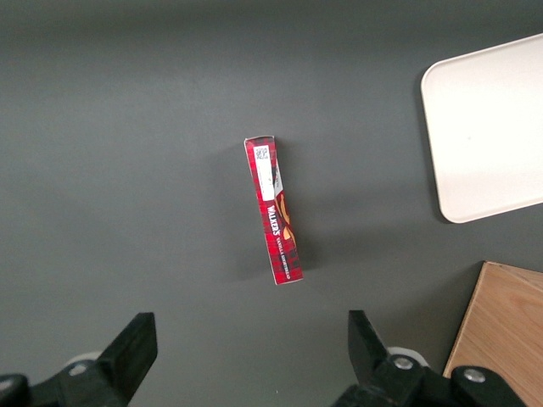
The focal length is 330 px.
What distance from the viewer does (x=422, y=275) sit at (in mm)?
585

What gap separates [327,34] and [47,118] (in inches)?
18.13

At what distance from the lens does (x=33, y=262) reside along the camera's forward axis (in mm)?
568

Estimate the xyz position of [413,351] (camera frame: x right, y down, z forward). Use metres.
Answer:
(0.263, 0.270, 0.615)

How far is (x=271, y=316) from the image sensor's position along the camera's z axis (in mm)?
596

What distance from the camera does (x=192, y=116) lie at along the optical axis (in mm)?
523

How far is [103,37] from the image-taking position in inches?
19.57

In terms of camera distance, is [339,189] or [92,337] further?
[92,337]

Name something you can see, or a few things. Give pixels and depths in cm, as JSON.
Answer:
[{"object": "red cookie box", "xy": [274, 210], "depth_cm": 45.2}, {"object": "wooden two-drawer cabinet", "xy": [501, 330], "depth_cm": 51.3}, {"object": "tray", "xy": [487, 127], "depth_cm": 53.2}]

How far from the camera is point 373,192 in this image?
1.812ft

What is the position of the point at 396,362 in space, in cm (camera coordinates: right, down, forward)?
(3.8, 4.8, 10.2)

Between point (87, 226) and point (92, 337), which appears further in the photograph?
point (92, 337)

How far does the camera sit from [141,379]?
0.131 m

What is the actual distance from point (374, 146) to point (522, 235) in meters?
0.311

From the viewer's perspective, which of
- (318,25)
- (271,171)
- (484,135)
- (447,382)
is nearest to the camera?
(447,382)

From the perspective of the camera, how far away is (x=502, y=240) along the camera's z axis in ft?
1.882

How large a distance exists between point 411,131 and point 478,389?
0.506 m

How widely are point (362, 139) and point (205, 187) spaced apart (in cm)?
26.9
